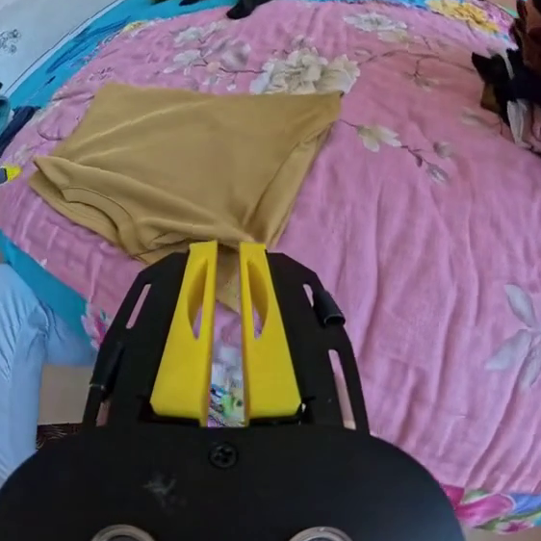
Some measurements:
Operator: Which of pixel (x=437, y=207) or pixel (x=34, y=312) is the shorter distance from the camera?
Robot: Pixel (x=437, y=207)
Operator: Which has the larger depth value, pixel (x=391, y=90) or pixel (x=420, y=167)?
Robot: Pixel (x=391, y=90)
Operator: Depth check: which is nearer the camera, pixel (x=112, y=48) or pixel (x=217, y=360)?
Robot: Pixel (x=217, y=360)
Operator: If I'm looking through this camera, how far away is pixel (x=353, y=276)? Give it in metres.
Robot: 0.226 m
